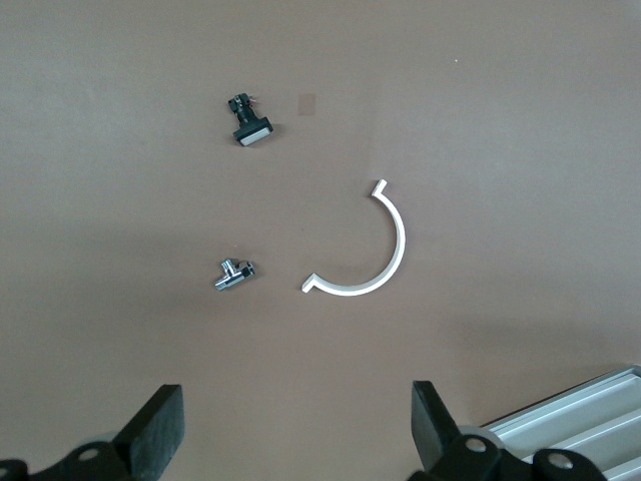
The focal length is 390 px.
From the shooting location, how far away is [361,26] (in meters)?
0.524

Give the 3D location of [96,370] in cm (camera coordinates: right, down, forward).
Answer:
(-34.6, 19.1, 58.7)

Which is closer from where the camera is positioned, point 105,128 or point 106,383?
point 105,128

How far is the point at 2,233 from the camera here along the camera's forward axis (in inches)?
21.74

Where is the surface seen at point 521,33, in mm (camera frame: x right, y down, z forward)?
(273, -291, 531)

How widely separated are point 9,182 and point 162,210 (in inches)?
8.51

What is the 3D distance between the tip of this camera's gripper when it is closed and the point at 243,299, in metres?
0.426

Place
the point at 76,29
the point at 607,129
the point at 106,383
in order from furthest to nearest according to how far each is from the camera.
the point at 106,383, the point at 607,129, the point at 76,29

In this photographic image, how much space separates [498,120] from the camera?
1.796 feet

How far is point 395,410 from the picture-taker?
2.003 feet

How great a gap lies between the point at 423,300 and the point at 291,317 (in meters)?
0.199

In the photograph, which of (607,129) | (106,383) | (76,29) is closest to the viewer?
(76,29)

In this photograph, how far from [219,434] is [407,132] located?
0.540 meters

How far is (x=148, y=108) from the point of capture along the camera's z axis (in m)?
0.532

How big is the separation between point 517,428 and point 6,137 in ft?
2.805

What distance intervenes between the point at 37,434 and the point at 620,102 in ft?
3.281

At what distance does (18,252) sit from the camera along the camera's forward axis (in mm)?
557

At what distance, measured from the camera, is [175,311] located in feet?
1.892

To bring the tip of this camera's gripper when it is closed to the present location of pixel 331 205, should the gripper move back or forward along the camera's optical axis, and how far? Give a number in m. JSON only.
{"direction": "forward", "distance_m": 0.395}

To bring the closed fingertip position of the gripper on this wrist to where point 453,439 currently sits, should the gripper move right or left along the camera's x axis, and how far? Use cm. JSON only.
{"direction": "right", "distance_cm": 4.8}

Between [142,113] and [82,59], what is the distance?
104mm

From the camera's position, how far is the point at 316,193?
55.6 cm

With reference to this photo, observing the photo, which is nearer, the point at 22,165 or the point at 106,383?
the point at 22,165

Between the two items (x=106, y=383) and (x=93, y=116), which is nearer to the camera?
(x=93, y=116)

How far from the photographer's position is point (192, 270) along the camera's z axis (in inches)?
22.35

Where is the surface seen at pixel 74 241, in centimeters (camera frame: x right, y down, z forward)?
(-36.0, -0.6, 55.7)

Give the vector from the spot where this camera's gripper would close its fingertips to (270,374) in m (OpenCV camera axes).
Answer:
(-0.071, 0.137, 0.432)
